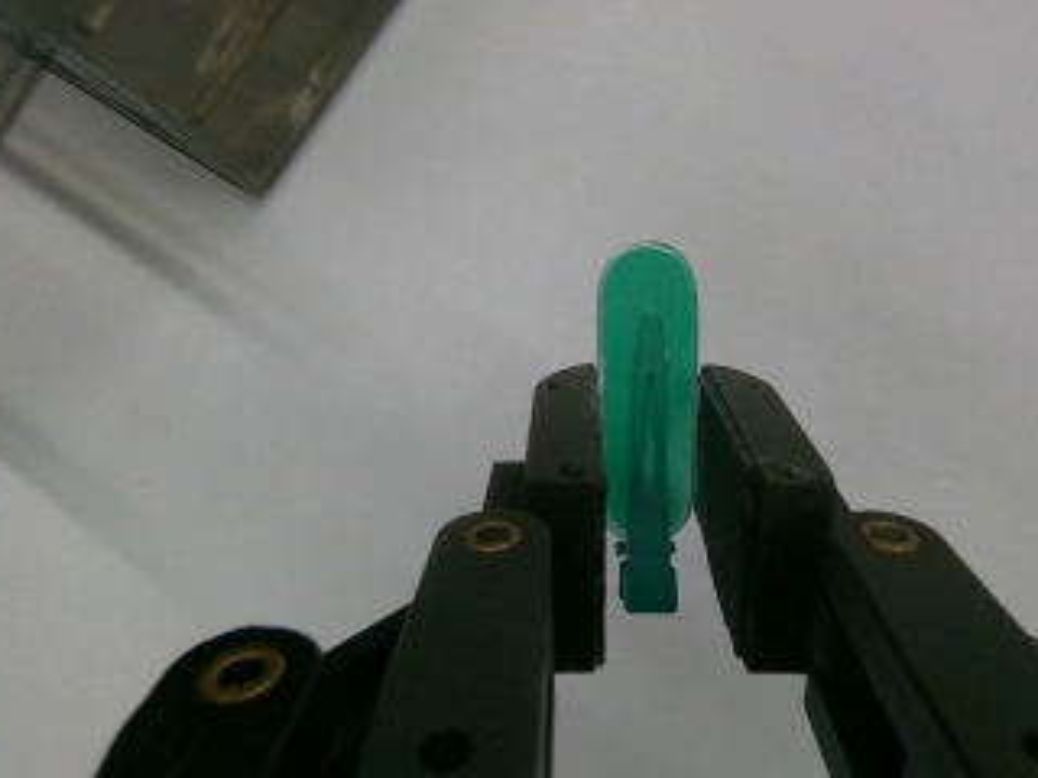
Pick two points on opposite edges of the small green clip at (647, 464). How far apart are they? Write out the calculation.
True size: about 4.8 cm
Opposite edges: (647, 244), (647, 611)
Size in the image = 611 - 244 = 367 px
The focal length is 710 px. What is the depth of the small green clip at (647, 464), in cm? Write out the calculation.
Distance from the camera = focal length * true size / size in the image = 710 * 4.8 / 367 = 9.3 cm
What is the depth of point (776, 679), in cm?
16.8
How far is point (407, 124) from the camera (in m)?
0.202
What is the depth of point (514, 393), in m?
0.186
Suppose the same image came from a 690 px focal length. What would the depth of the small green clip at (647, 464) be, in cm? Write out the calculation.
Distance from the camera = focal length * true size / size in the image = 690 * 4.8 / 367 = 9.0 cm
